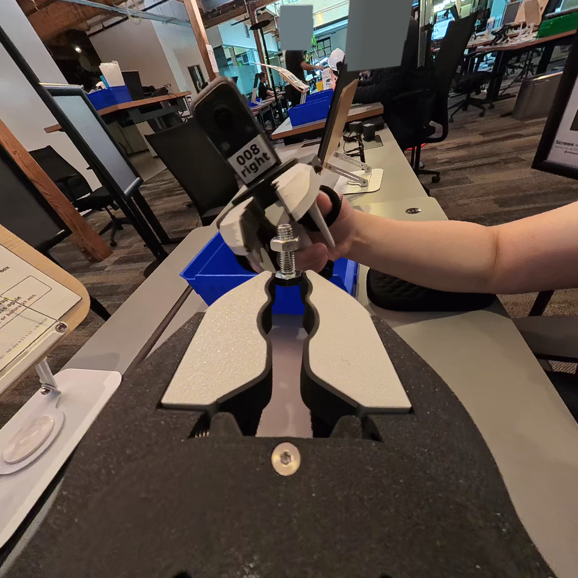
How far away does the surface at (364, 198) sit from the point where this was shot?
It's about 81.5 centimeters away.
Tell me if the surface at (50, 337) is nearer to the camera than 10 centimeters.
no
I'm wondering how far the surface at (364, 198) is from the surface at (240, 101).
Roughly 69.5 centimeters in a straight line.
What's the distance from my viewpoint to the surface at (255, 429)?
It's 30.1 centimeters away.
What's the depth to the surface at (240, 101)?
Maybe 20.3 centimeters.
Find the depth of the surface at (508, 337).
Its depth is about 32.2 centimeters.
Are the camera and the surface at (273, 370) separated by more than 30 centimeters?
yes
